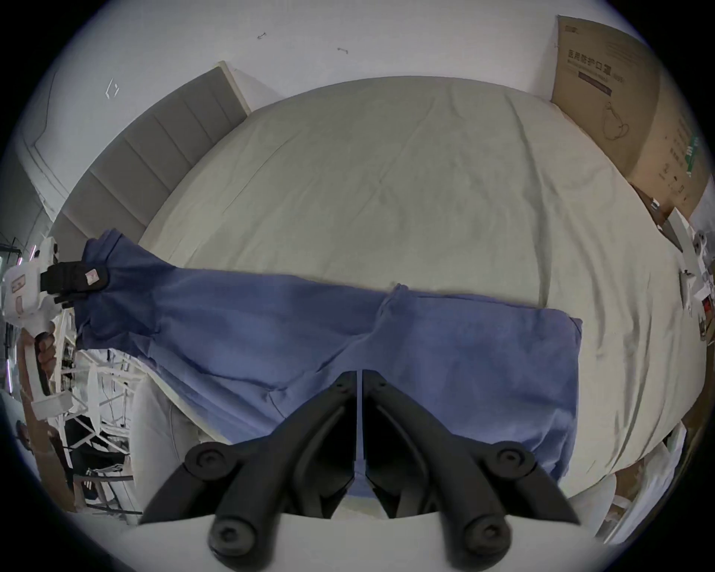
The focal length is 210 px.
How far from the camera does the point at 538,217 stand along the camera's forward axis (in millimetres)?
183

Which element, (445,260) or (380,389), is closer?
(380,389)

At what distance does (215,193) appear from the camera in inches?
14.44

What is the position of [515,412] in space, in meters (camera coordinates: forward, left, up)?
(0.112, -0.120, -0.096)

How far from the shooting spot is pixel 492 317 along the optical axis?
0.151m

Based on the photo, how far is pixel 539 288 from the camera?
0.152 meters

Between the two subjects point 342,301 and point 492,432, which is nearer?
point 492,432

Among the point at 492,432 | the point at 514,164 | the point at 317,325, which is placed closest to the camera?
the point at 492,432

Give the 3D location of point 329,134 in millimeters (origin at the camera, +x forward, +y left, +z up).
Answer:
(358, 57, 311)

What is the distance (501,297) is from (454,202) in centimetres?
12.1

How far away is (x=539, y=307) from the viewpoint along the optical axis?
0.474 ft

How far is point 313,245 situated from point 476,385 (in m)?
0.208

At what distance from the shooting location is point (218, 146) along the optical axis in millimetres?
597

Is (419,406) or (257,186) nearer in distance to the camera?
(419,406)

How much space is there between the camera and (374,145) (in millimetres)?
300

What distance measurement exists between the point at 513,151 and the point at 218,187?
591 mm

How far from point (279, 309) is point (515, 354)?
0.704 ft

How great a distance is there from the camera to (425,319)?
166mm

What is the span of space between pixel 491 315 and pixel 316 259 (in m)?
0.176

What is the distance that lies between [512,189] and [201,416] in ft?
1.534

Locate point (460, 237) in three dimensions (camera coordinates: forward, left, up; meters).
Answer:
(0.195, -0.104, 0.050)

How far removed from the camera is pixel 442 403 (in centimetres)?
13.2

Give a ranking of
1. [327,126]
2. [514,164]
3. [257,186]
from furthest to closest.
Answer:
[327,126], [257,186], [514,164]
